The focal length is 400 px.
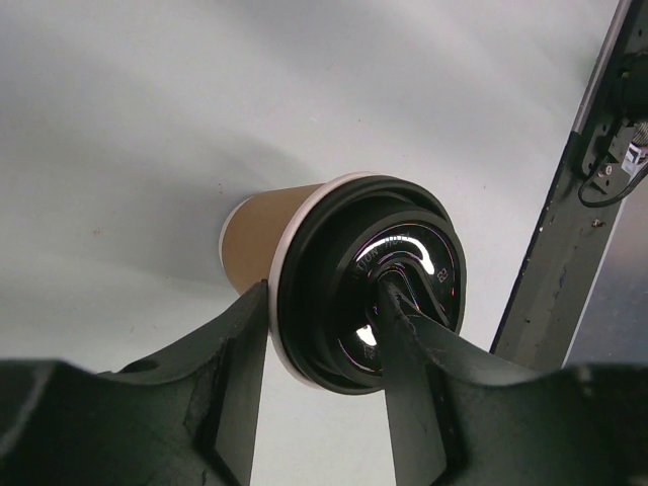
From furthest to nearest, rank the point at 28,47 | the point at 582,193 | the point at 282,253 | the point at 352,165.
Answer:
the point at 582,193 → the point at 352,165 → the point at 28,47 → the point at 282,253

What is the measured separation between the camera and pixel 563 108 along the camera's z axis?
14.15 inches

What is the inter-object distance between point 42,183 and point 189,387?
0.170m

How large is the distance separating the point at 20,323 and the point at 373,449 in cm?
25.4

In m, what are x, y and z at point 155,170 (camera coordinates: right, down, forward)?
(-0.089, -0.039, 0.204)

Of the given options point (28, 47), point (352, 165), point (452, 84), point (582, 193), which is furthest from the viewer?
point (582, 193)

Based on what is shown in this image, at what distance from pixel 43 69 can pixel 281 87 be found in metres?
0.115

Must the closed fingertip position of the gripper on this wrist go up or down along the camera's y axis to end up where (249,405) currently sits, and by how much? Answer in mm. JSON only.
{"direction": "down", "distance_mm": 26}

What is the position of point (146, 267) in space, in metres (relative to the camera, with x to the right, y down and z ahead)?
(-0.096, 0.011, 0.210)

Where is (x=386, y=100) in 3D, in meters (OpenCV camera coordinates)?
(0.040, -0.098, 0.266)

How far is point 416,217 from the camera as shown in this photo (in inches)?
5.95

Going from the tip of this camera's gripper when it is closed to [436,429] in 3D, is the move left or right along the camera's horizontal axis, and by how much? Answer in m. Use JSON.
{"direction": "right", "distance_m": 0.022}

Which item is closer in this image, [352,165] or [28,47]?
[28,47]

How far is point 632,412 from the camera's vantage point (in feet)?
0.104

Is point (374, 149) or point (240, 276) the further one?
point (374, 149)

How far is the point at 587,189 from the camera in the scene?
39.1cm

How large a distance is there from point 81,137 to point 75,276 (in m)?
0.068

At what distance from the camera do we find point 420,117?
283 mm

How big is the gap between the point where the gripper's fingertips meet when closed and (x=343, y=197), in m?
0.037

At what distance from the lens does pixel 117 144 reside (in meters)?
0.194

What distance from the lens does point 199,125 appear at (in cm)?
21.1

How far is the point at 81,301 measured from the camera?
0.646 feet

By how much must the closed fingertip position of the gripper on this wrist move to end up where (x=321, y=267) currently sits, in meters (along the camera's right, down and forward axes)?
(0.000, -0.010, -0.010)

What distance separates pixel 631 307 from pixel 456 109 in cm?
38.1

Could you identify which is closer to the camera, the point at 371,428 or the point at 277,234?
the point at 277,234

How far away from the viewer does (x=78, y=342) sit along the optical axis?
19.9 cm
